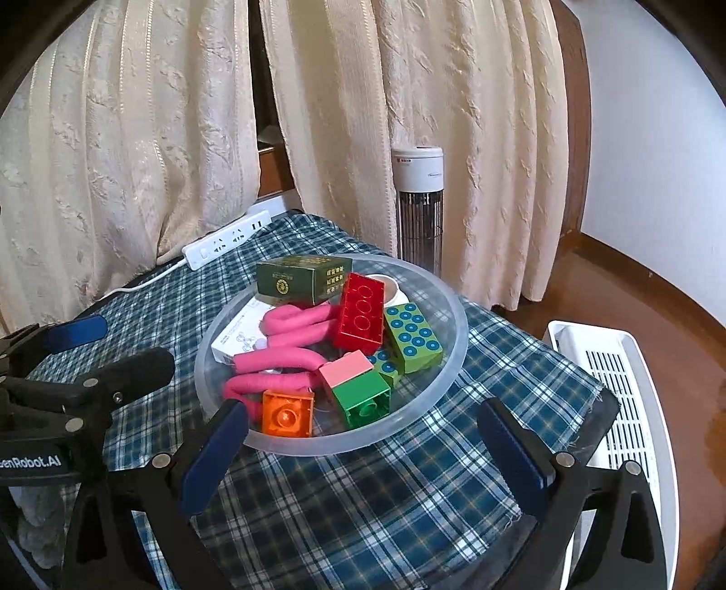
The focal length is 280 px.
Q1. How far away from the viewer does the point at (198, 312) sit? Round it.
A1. Roughly 0.32 m from the viewpoint.

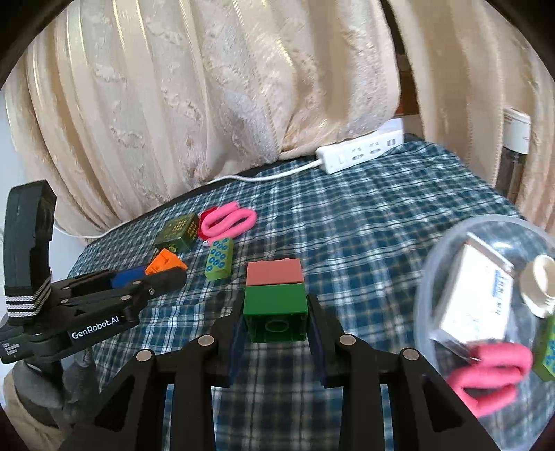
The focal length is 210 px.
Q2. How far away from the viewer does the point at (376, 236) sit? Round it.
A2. Roughly 0.22 m from the viewpoint.

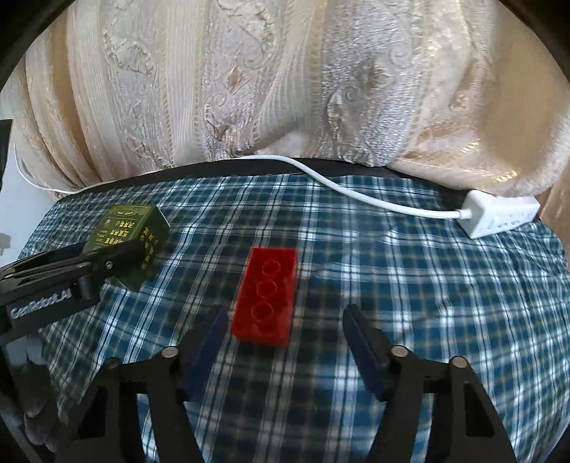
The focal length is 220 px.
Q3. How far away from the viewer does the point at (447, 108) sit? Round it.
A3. Roughly 0.17 m from the viewpoint.

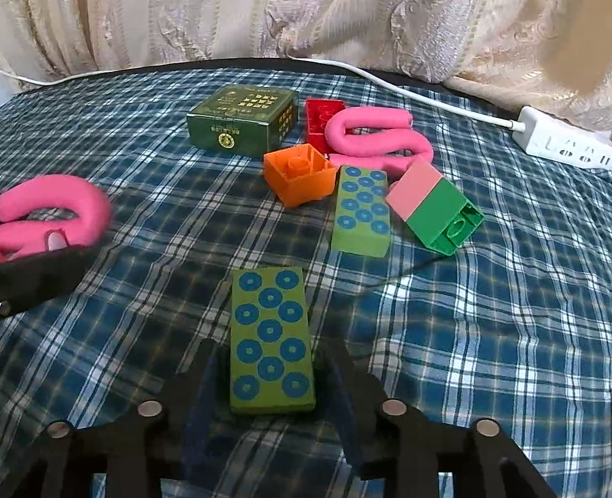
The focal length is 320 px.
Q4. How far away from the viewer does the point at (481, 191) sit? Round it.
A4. Roughly 0.21 m from the viewpoint.

